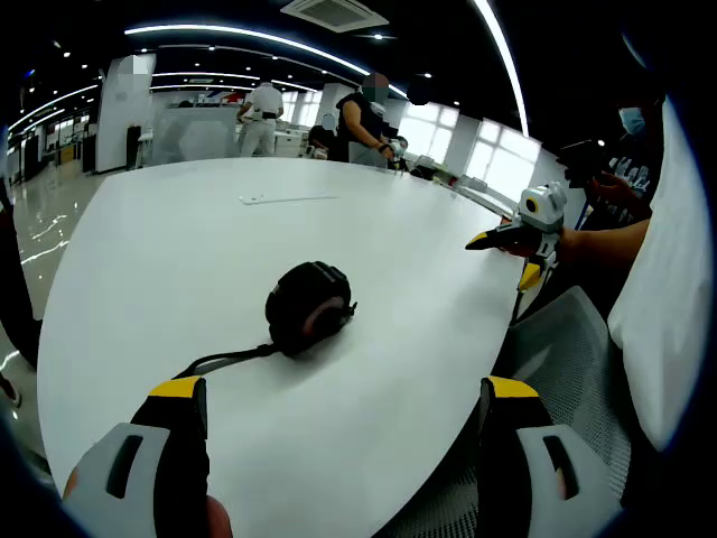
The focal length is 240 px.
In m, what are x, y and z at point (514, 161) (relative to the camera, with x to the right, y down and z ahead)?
(3.810, -2.619, 4.192)

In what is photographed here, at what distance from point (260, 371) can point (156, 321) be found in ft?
0.47

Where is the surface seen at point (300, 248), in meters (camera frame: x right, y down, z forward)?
(-0.094, -0.043, 0.413)

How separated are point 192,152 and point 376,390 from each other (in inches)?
46.86

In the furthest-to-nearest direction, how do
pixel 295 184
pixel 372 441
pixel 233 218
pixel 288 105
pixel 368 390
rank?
1. pixel 288 105
2. pixel 295 184
3. pixel 233 218
4. pixel 368 390
5. pixel 372 441

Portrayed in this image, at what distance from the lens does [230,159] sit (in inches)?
35.57

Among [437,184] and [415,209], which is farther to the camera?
[437,184]

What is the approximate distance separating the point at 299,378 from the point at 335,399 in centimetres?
4.1

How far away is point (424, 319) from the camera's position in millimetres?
340

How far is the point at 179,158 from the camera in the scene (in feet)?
2.54

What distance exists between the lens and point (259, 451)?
0.14m

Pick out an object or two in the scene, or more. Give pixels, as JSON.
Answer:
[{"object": "mesh chair", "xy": [573, 360]}]

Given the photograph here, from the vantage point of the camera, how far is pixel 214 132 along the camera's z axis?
2.781 feet

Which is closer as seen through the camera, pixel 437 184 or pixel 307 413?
pixel 307 413

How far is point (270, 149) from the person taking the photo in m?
2.39

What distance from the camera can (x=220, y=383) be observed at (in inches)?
6.96

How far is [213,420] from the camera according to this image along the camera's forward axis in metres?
0.15

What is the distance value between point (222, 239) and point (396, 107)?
7.22 metres
